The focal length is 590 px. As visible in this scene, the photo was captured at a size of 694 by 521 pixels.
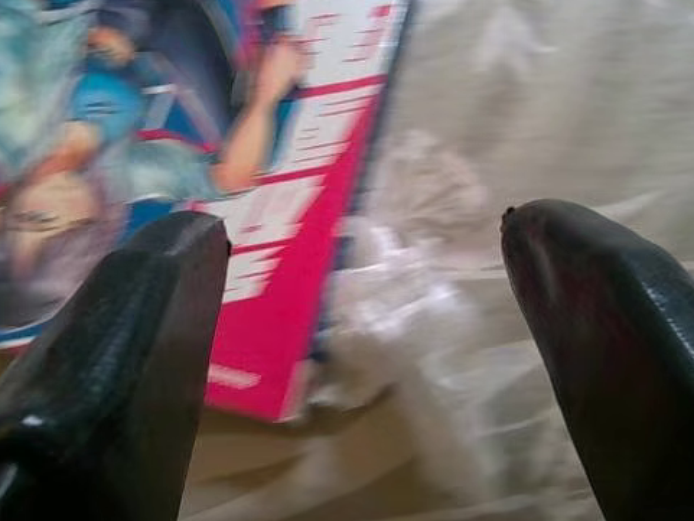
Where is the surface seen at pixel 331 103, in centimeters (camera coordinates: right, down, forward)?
(-0.6, -5.2, 18.8)

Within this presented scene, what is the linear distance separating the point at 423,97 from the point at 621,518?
0.149 meters

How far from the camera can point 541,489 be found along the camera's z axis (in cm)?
16.4

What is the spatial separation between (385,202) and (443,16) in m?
0.079

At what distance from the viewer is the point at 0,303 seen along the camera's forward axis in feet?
0.561

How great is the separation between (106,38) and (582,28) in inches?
6.66

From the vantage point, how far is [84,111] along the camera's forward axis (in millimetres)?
190

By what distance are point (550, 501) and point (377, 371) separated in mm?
61

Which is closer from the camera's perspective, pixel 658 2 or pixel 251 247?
pixel 251 247

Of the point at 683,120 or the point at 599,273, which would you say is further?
the point at 683,120

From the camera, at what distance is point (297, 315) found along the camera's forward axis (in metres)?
0.165

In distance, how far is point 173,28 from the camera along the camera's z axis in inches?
7.91

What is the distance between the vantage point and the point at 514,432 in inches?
6.38

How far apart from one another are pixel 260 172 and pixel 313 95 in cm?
3.2

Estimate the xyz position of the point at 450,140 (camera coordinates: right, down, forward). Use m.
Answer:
(0.034, -0.039, 0.188)

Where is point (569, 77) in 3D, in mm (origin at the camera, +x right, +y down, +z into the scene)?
(77, -63, 195)

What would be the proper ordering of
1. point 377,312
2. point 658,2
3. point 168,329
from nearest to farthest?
point 168,329 < point 377,312 < point 658,2

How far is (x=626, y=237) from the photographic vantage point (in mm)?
72

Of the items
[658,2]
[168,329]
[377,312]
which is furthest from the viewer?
[658,2]

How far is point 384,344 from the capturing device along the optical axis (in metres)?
0.162

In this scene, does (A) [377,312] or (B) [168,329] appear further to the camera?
(A) [377,312]

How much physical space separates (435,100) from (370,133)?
2.8 centimetres

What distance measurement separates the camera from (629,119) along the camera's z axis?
0.189 m
